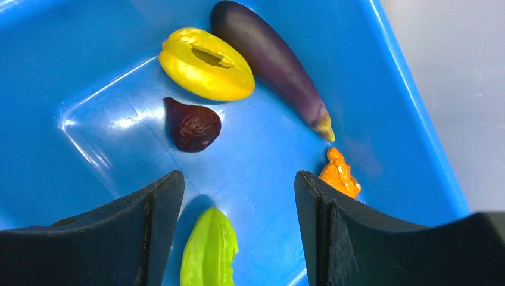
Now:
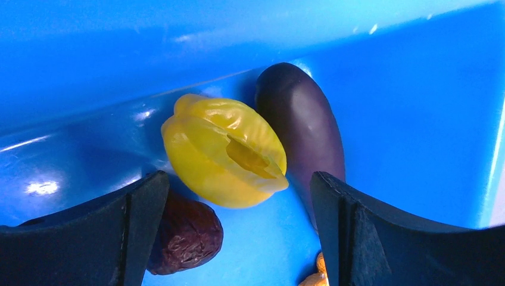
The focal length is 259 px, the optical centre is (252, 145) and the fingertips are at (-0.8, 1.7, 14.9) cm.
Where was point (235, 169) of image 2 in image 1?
[203, 64]
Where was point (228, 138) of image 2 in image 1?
[190, 45]
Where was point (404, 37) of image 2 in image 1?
out of view
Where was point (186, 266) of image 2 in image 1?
[196, 134]
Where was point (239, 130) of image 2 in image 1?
[197, 40]
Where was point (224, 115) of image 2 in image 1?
[187, 35]
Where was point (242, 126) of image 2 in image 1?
[198, 38]
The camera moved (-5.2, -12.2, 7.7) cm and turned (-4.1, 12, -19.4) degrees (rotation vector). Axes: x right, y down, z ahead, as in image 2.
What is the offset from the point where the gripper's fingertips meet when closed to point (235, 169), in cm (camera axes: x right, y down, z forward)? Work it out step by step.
Match in image 1: (203, 64)
Lens distortion: small
Without the rotation = (203, 64) rotated by (4.1, -12, 19.4) degrees = (179, 16)
Disparity in y = 16 − 169 = -153 px
Pixels from centre = 16 − 145 = -129 px
Depth = (focal length × move down − pixels from centre × move ahead) ÷ disparity = (259 × (-12.2) − (-129) × 7.7) ÷ (-153) = (-3159.8 − (-993.3)) ÷ (-153) = -2166.5 ÷ (-153) = 14.2 cm
Right of the camera = (x − centre x) × depth ÷ focal length = (235 − 252) × 14.2 ÷ 259 = -0.9 cm
Down from the camera = (y − centre y) × depth ÷ focal length = (169 − 145) × 14.2 ÷ 259 = 1.3 cm
From the fingertips = (right, down, depth) − fingertips = (-0.9, 1.3, 14.2) − (-0.8, 1.7, 14.9) = (-0.1, -0.4, -0.7) cm
Would closing now pinch that exact spot? yes
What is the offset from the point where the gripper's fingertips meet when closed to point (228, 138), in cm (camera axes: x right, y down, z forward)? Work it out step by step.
Match in image 1: (190, 45)
Lens distortion: small
Without the rotation = (190, 45) rotated by (4.1, -12, 19.4) degrees = (172, -10)
Disparity in y = -10 − 138 = -148 px
Pixels from centre = -10 − 145 = -155 px
Depth = (focal length × move down − pixels from centre × move ahead) ÷ disparity = (259 × (-12.2) − (-155) × 7.7) ÷ (-148) = (-3159.8 − (-1193.5)) ÷ (-148) = -1966.3 ÷ (-148) = 13.3 cm
Right of the camera = (x − centre x) × depth ÷ focal length = (228 − 252) × 13.3 ÷ 259 = -1.2 cm
Down from the camera = (y − centre y) × depth ÷ focal length = (138 − 145) × 13.3 ÷ 259 = -0.4 cm
From the fingertips = (right, down, depth) − fingertips = (-1.2, -0.4, 13.3) − (-0.8, 1.7, 14.9) = (-0.4, -2.1, -1.6) cm
Would closing now pinch that exact spot? no
